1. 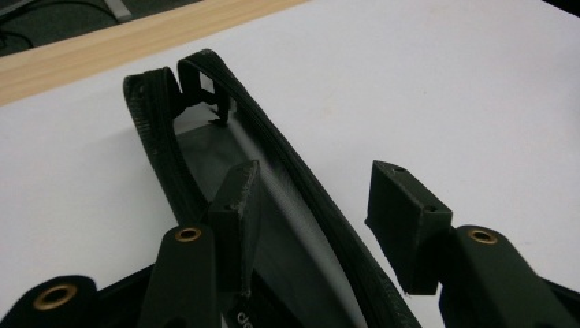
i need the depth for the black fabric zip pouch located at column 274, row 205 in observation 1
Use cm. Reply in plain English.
The camera is 19.1 centimeters from the black fabric zip pouch located at column 274, row 205 in observation 1.
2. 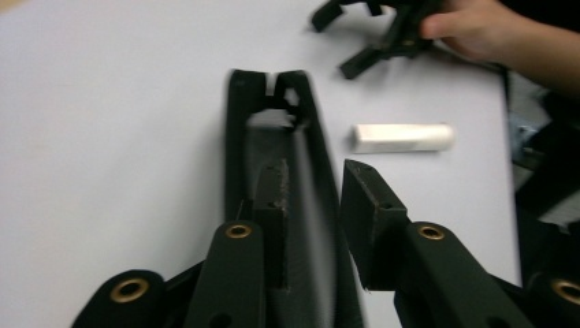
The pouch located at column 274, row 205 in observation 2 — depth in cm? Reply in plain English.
Somewhere near 7.9 centimeters.
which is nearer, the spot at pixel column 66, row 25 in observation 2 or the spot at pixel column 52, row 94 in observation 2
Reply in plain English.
I'd say the spot at pixel column 52, row 94 in observation 2.
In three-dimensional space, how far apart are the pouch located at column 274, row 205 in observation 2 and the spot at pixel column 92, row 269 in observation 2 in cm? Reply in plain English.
About 16.5 centimeters.
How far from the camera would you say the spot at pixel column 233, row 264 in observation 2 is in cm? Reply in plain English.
Approximately 6.1 centimeters.
